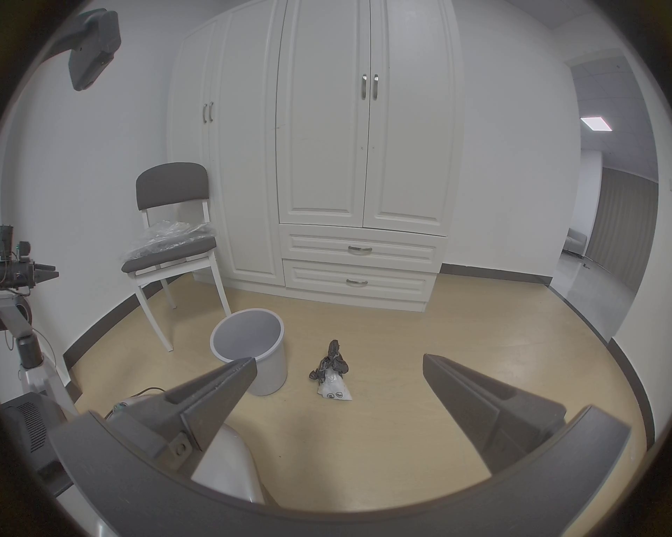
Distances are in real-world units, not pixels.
Find the distance between the point at (430, 335) and the point at (468, 255). Round it.
Answer:
0.91 m
Is the point at (459, 286) less than 2 m out from the lens?
Answer:
yes
What distance separates the point at (279, 371) from the camera? Round it.
Answer:
0.52 m
depth from camera for the point at (196, 266)
Round it.
Answer:
0.60 m
In this image, which is closer: the point at (468, 255) or the point at (477, 165)?
Answer:
the point at (477, 165)
Which one is more distant from the lens: the point at (430, 335) or the point at (477, 148)?
Answer:
the point at (477, 148)
